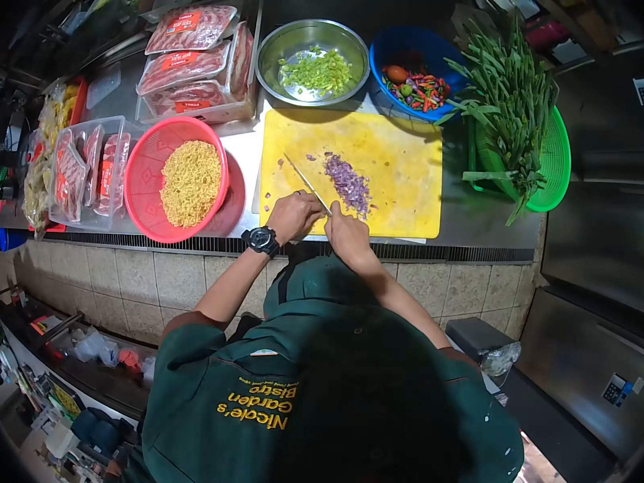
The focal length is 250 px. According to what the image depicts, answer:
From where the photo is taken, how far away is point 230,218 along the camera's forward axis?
556mm

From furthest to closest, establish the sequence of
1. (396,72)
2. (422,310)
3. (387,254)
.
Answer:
1. (387,254)
2. (396,72)
3. (422,310)

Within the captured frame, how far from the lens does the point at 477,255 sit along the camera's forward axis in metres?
1.466

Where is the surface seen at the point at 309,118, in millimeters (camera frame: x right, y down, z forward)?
(-31, -287, 525)

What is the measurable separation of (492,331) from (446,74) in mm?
1549

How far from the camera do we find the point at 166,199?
500 mm

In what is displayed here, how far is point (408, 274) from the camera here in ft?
4.785

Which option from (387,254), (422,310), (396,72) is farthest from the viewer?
(387,254)

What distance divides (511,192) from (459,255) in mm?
1131

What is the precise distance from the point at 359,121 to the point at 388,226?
0.264 meters

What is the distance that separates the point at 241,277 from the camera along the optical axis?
410mm

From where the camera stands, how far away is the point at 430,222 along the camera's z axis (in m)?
0.581

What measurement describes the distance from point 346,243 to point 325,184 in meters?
0.160

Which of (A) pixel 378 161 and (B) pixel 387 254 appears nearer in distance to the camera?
(A) pixel 378 161

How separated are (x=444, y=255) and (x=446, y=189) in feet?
3.273

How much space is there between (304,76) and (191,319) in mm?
573

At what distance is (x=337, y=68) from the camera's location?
503mm

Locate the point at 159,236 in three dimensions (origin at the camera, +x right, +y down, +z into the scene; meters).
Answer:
(-0.329, -0.010, 0.421)

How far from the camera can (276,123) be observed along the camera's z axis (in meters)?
0.520

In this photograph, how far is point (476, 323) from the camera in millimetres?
1459

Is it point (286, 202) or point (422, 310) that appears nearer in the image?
point (422, 310)

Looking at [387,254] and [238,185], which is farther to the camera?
[387,254]

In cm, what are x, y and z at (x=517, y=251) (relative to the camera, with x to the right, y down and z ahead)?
(153.7, 8.2, 149.7)
